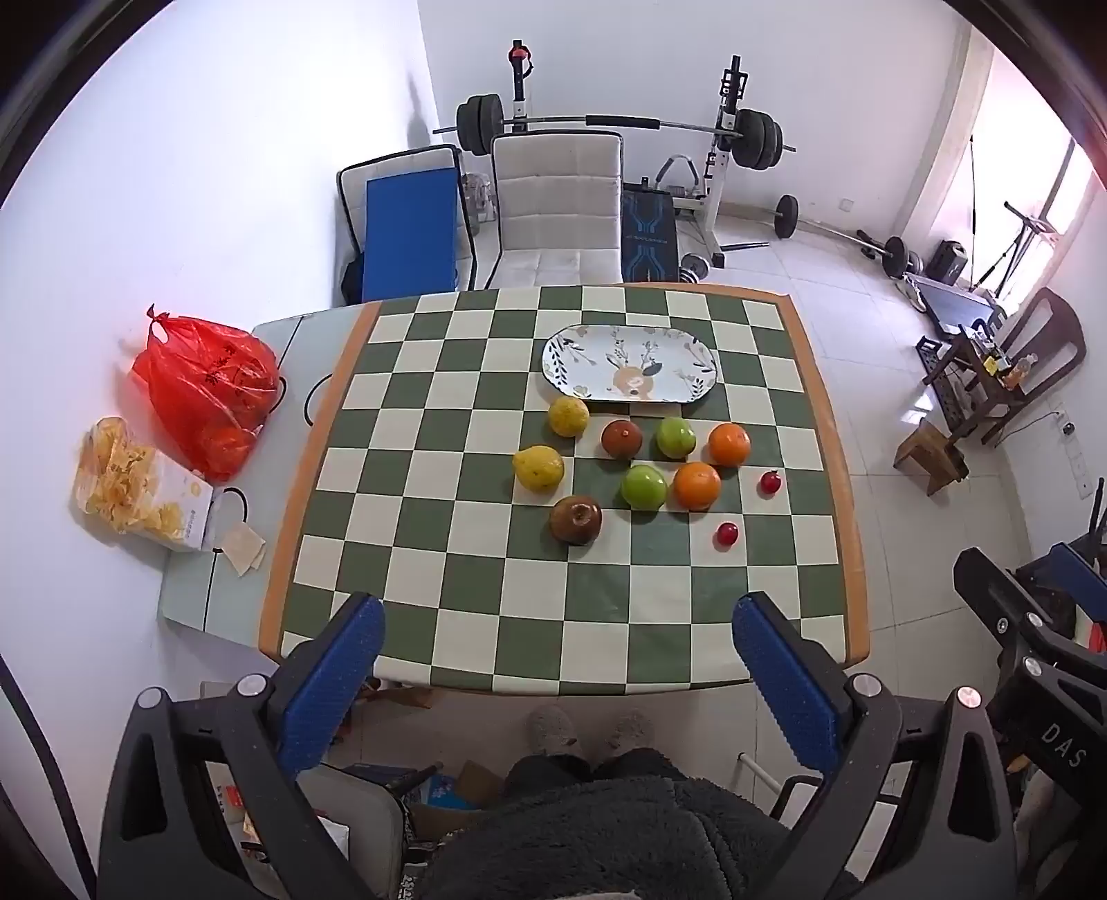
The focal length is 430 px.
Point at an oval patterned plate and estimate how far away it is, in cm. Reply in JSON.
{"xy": [588, 346], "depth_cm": 68.2}
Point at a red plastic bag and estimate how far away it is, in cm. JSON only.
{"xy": [200, 394], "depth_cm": 51.6}
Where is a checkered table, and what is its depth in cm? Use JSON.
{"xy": [415, 554], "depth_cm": 54.5}
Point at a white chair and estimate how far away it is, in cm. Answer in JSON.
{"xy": [557, 201], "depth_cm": 115.7}
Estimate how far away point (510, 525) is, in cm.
56.0
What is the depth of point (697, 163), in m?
1.828
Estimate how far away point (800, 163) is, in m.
1.726
